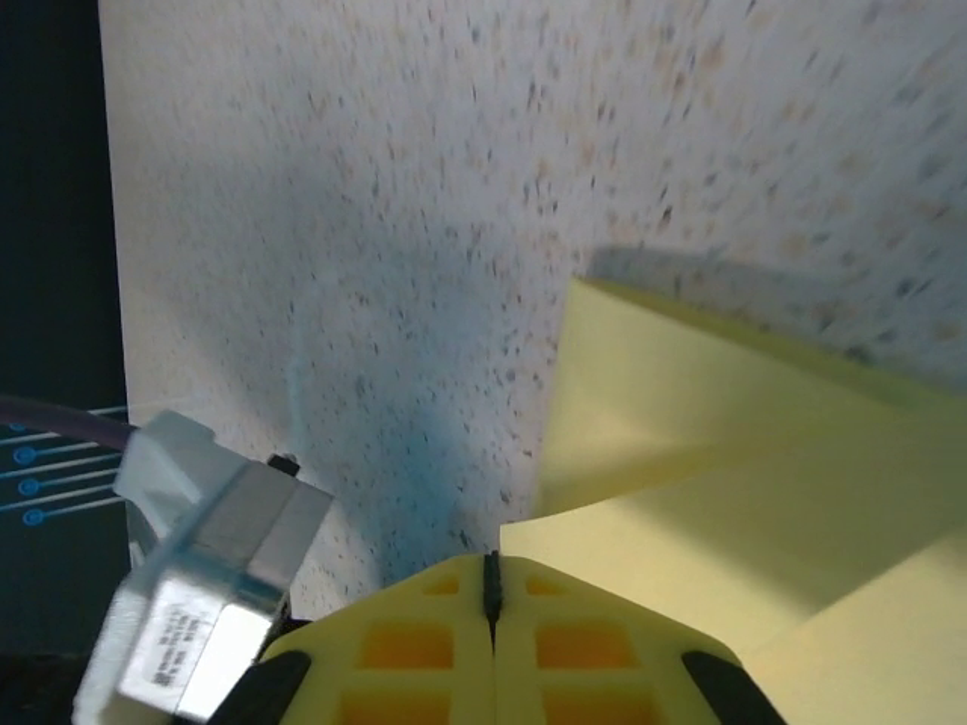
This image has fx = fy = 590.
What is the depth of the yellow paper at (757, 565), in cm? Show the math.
True size: about 3.2 cm
Edge pixels: (730, 468), (778, 636)
Size in the image = sqrt((778 - 730)^2 + (636 - 468)^2) = 175 px
Depth = focal length * true size / size in the image = 590 * 3.2 / 175 = 10.8 cm
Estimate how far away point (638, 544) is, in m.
0.131
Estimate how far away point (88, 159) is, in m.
0.534
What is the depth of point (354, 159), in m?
0.208
